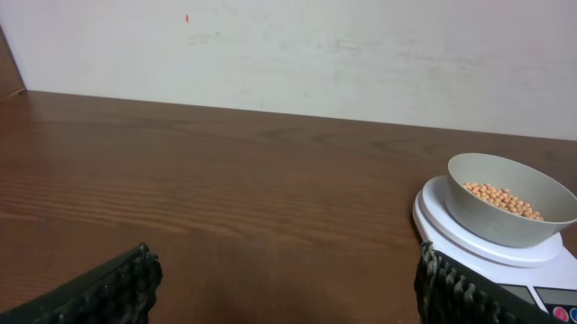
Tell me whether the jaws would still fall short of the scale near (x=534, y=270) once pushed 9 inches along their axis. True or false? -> False
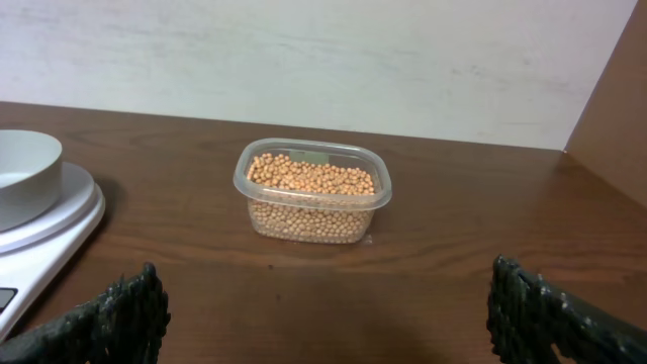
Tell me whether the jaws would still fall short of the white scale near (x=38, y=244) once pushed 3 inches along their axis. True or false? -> True
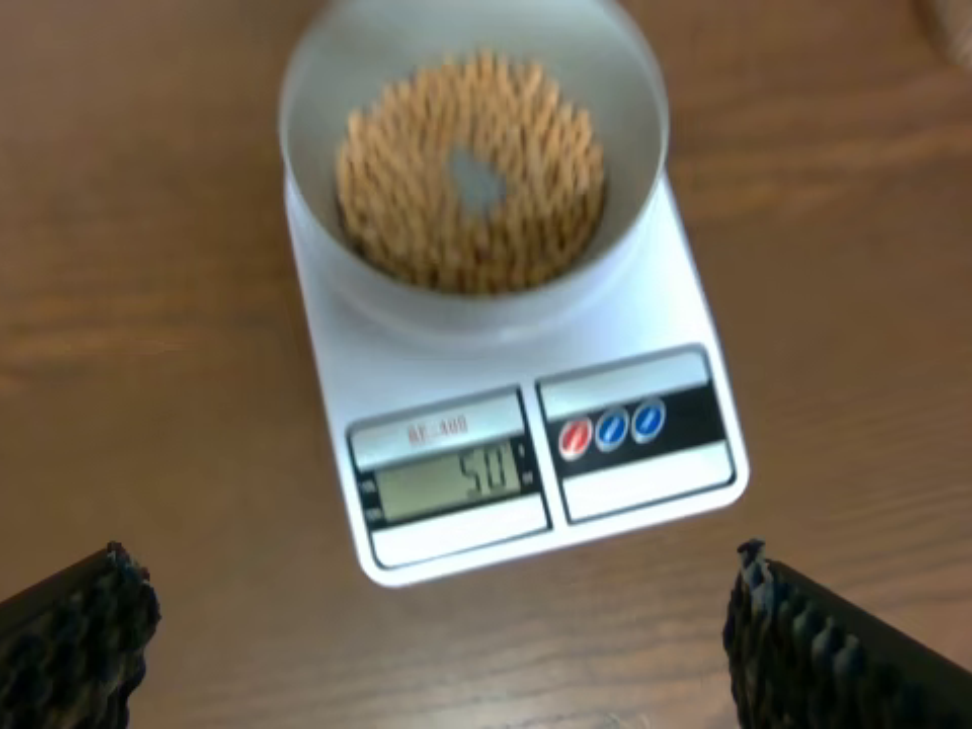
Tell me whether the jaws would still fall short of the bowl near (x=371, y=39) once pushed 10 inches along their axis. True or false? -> False
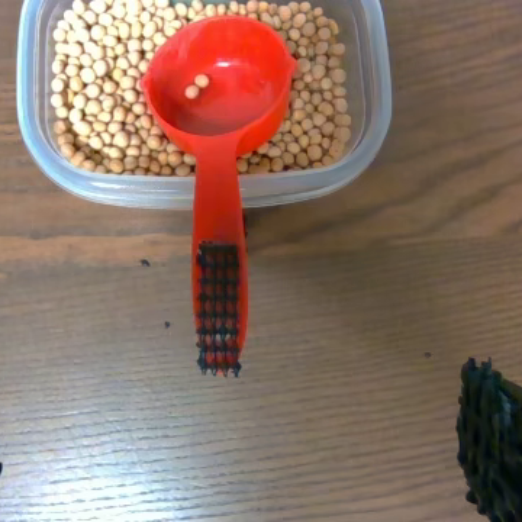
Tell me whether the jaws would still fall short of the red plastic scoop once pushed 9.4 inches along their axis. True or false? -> False
